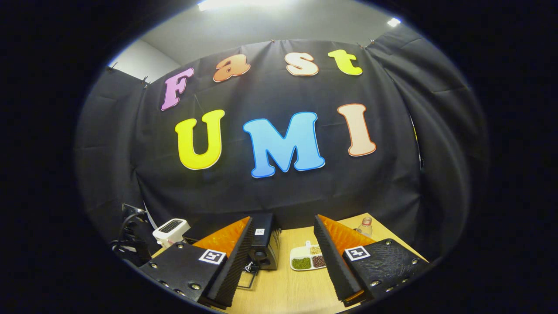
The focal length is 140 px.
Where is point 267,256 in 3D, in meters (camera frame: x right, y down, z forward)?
(-0.039, 0.340, 0.341)

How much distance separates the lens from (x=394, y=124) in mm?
631

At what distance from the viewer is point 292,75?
2.093 feet

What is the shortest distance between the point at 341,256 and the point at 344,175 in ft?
2.11

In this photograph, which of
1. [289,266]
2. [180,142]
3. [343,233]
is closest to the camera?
[343,233]

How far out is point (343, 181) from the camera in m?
0.64

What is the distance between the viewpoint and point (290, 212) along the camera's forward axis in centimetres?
64.6

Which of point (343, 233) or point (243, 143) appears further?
point (243, 143)

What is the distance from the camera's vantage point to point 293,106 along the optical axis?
2.081 feet

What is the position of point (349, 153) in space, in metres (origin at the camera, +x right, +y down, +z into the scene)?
(0.347, -0.040, 0.635)

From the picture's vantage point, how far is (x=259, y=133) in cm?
62.6

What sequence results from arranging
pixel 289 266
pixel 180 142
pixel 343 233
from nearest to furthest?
1. pixel 343 233
2. pixel 289 266
3. pixel 180 142

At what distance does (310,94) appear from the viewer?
0.64 m

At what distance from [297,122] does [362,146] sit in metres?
0.36

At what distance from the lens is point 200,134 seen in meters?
0.62

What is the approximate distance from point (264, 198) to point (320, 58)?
1.01 metres

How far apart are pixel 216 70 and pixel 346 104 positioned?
0.81 meters

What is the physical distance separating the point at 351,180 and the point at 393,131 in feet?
1.52

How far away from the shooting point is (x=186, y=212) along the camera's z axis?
600mm

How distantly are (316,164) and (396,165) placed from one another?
21.21 inches

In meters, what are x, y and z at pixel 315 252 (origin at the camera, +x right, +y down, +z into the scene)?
(0.140, 0.412, 0.429)

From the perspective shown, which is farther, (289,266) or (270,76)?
(270,76)

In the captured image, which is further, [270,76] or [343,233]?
[270,76]
